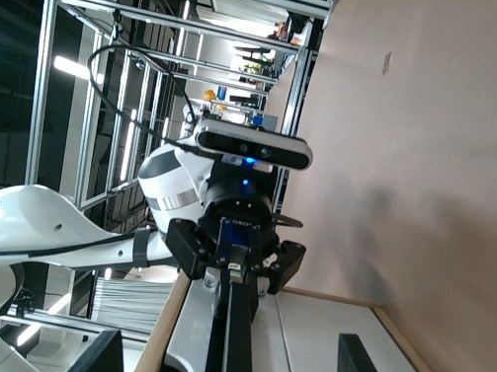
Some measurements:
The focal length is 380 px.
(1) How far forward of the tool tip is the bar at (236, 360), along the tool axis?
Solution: 17 millimetres in the pointing direction.
